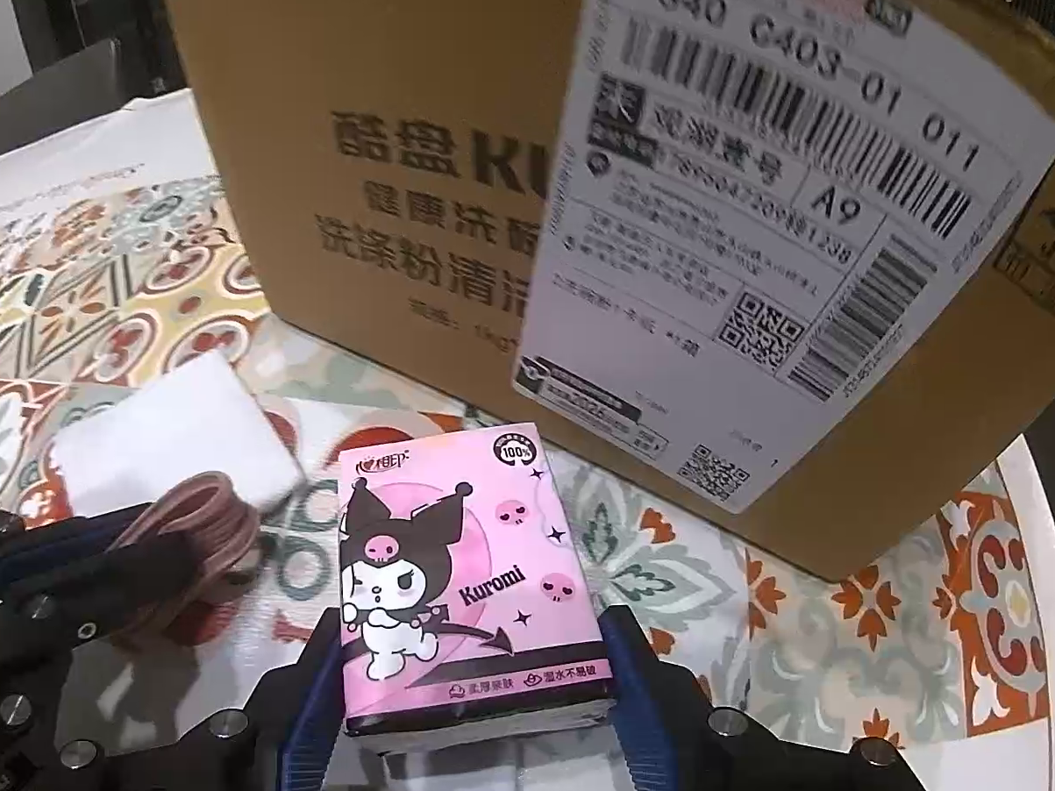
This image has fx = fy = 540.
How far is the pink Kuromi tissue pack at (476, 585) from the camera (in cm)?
10.8
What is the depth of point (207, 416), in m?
0.17
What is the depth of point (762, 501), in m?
0.13
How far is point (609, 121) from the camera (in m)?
0.07
